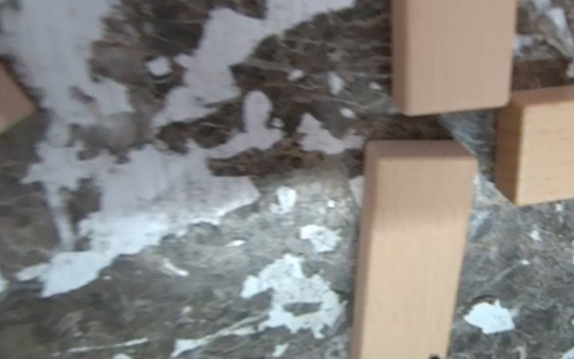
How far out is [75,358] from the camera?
15.3cm

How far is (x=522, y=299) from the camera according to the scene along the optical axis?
0.15 m

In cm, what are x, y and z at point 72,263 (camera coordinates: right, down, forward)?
(-6.0, 2.2, 13.9)

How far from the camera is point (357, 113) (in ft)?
0.41

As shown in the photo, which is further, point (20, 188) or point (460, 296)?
point (460, 296)

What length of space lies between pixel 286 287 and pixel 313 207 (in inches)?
1.11

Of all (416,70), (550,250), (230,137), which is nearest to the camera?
(416,70)

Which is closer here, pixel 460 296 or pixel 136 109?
pixel 136 109

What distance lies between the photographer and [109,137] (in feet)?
0.41

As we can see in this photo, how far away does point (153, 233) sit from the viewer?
0.448ft

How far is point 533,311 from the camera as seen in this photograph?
0.516 ft

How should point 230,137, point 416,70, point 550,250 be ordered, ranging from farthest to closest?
point 550,250
point 230,137
point 416,70

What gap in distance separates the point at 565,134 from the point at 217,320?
11.9 cm

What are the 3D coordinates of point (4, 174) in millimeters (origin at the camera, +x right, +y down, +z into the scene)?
(-73, -2, 127)

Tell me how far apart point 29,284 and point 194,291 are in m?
0.05

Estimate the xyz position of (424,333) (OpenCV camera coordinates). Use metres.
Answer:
(0.045, 0.045, 0.139)

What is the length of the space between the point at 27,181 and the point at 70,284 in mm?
32

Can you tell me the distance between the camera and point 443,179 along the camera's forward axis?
0.12 meters

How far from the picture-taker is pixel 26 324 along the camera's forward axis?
14.7 centimetres

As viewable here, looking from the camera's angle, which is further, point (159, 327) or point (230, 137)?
point (159, 327)

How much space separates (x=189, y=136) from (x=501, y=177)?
0.09 meters

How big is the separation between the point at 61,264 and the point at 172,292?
3.2 centimetres

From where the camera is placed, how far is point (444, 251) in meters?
0.13
